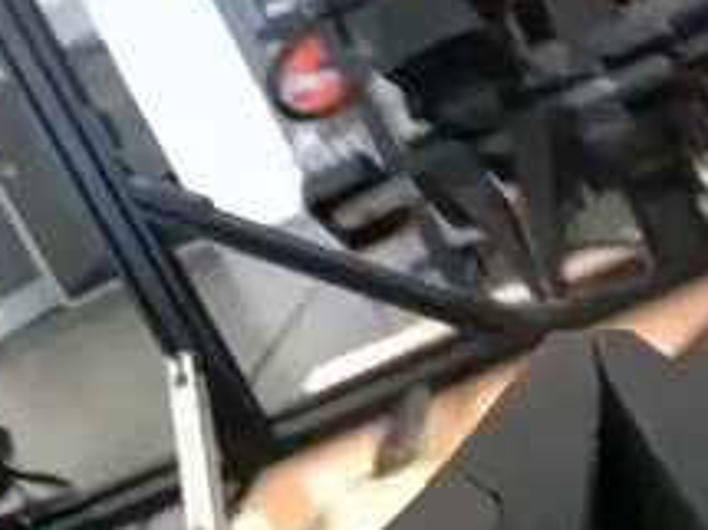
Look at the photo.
**Please report the distance between the lens and point <475, 77>.**
18.6 in.

**Tell me how far into the scene point <189, 360> sits, measured from the camera.**
31.1 in.

**Estimate the true distance between point <189, 360> and point <640, 416>.**
28.4 in.

**Report the depth value at point <554, 123>.**
18.3 in.

**how much further is point <186, 455> than point <479, 54> from the cam**
11.6 in.

**Need depth of point <640, 416> from the camera.**
3.3 in.

**distance camera point <442, 87>**
18.7 in.

